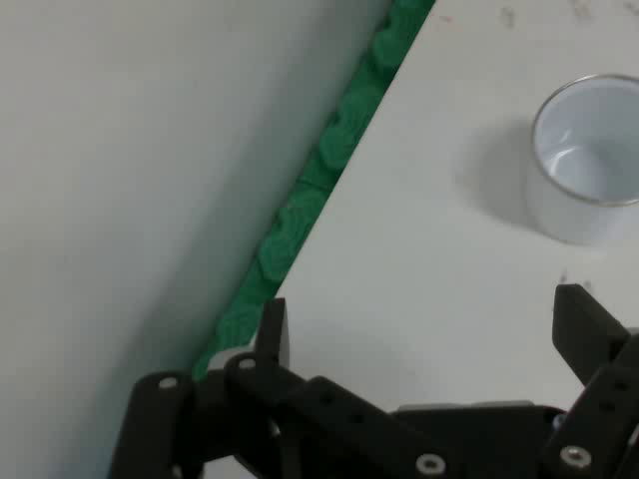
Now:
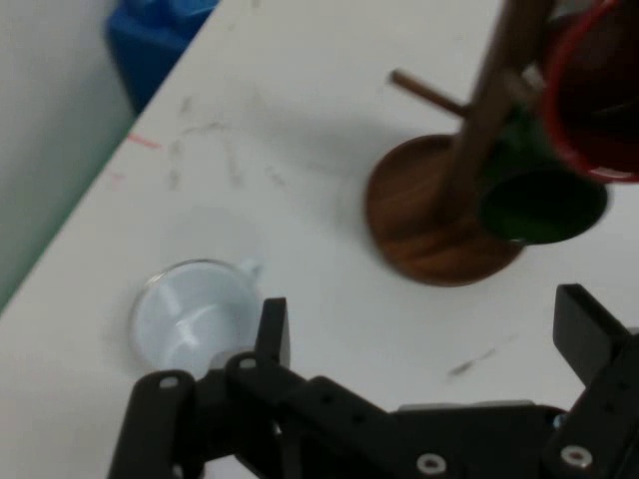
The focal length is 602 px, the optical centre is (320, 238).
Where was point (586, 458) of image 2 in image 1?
on the gripper
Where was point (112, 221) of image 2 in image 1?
[447, 66]
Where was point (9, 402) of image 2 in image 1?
[372, 246]
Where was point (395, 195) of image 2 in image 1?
out of view
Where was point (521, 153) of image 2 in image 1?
out of view
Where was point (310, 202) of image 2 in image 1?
out of view
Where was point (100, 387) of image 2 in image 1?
[463, 232]
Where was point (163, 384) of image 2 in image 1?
on the gripper
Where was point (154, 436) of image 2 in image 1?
on the gripper
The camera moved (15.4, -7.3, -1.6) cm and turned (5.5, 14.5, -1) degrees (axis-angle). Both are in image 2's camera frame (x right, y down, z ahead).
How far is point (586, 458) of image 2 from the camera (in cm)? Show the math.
Match in image 1: it moves with the camera, so can't triangulate
Depth by eye: about 9.3 cm
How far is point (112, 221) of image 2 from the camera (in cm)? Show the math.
Match in image 1: (447, 66)
Lens distortion: small
Without the rotation = (447, 66) rotated by (-5.5, -14.5, 1) degrees = (294, 131)
Disparity in x = 294 - 112 = 182 px
Pixels from centre = 294 - 320 = -26 px
Depth = (focal length * move right - pixels from centre * move ahead) / disparity = (602 * 15.4 - (-26) * (-1.6)) / 182 = (9270.8 - 41.6) / 182 = 9229.2 / 182 = 50.7 cm
